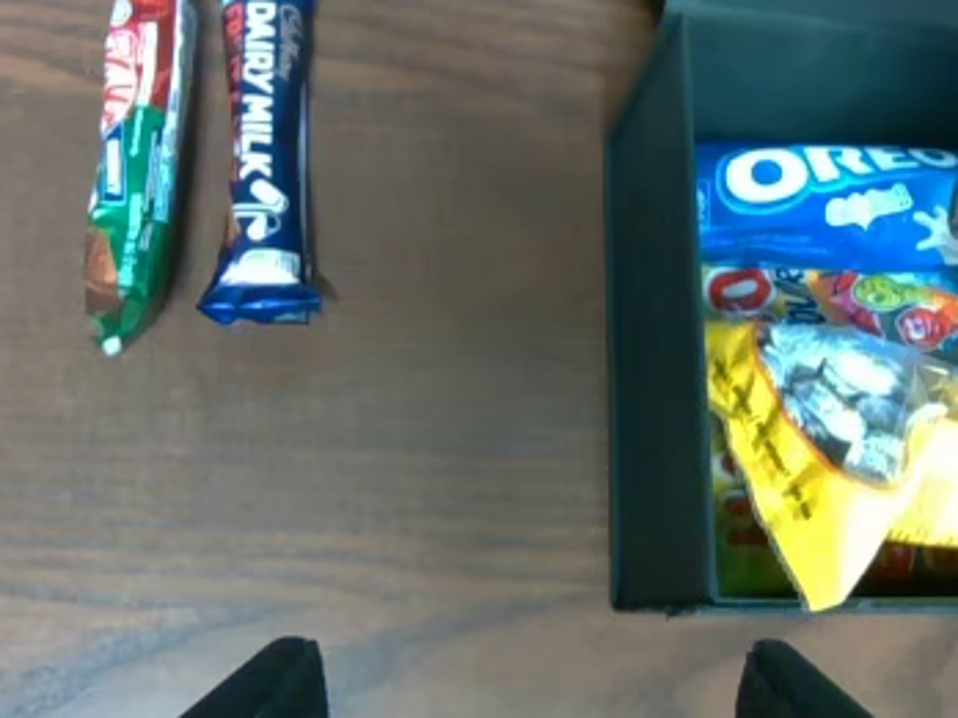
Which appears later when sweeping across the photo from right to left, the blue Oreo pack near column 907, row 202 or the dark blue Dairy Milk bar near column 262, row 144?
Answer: the dark blue Dairy Milk bar
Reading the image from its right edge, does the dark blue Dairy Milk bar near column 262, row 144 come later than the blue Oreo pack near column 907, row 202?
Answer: yes
